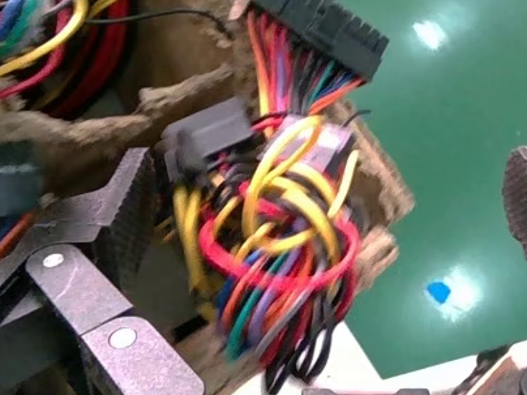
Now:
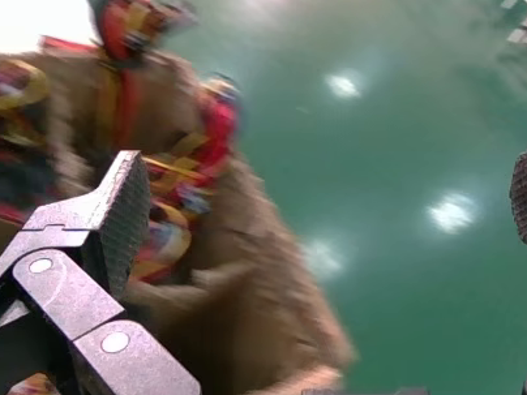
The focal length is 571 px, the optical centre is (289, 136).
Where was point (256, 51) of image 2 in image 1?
out of view
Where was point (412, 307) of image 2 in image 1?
[408, 126]
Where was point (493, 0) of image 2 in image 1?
out of view
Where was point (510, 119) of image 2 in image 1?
out of view
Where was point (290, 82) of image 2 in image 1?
out of view
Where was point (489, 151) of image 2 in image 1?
out of view
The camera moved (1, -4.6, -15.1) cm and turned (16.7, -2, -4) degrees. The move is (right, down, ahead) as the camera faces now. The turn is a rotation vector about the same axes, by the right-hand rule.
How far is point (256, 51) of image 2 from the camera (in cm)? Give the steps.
In image 1: out of view, so can't triangulate
Estimated depth ≈ 209.6 cm
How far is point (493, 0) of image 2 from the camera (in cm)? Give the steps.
In image 1: out of view, so can't triangulate
Estimated depth ≈ 404.6 cm
